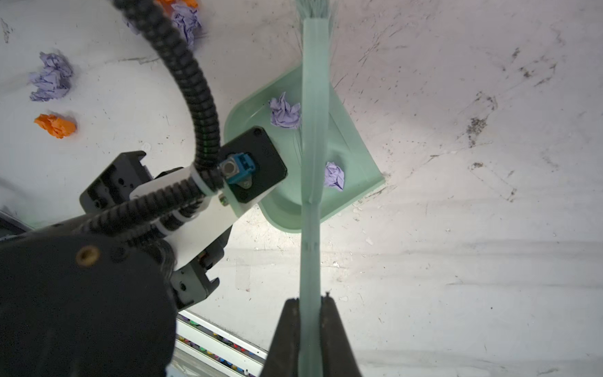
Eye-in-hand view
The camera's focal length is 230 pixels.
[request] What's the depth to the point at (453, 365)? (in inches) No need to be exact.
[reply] 11 inches
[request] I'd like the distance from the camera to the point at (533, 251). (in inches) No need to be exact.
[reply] 9 inches
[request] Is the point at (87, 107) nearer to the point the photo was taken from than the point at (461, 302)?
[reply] nope
